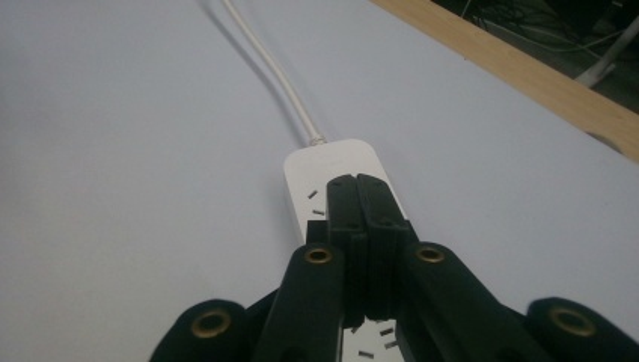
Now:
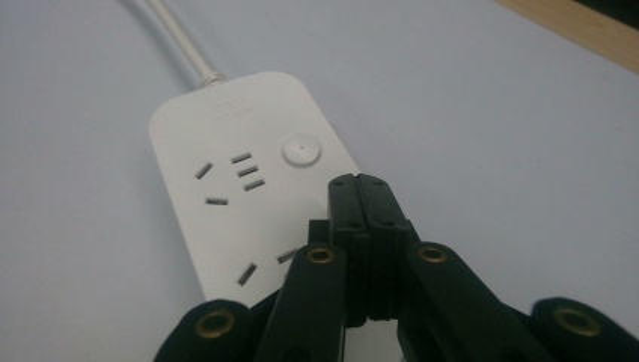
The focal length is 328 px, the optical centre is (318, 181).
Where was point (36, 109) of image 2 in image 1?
[209, 145]
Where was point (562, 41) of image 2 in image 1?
[579, 127]
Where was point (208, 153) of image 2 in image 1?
[315, 185]
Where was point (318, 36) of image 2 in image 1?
[386, 111]
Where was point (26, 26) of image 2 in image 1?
[204, 92]
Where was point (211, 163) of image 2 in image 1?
[316, 191]
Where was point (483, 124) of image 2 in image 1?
[499, 185]
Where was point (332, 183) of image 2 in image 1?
on the gripper
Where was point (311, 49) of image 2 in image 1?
[380, 119]
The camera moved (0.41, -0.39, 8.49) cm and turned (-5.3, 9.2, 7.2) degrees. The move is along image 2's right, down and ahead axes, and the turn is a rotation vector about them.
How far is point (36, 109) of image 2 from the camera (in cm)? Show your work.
Match in image 1: (209, 145)
Lens distortion: small
Corrected for the turn = (209, 145) rotated by (5.3, -9.2, -7.2) degrees = (139, 129)
Shift in x = 139 - 36 = 103 px
Pixels from centre = 139 - 318 = -179 px
Depth = (focal length * move right - pixels from centre * move ahead) / shift = (328 * 0.41 - (-179) * 8.49) / 103 = (134.48 - (-1519.71)) / 103 = 1654.19 / 103 = 16.1 cm
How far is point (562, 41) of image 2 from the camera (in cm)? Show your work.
Match in image 1: (579, 127)
Lens distortion: small
Corrected for the turn = (579, 127) rotated by (5.3, -9.2, -7.2) degrees = (497, 76)
Shift in x = 497 - 562 = -65 px
Pixels from centre = 497 - 318 = 179 px
Depth = (focal length * move right - pixels from centre * move ahead) / shift = (328 * 0.41 - 179 * 8.49) / (-65) = (134.48 - 1519.71) / (-65) = -1385.23 / (-65) = 21.3 cm
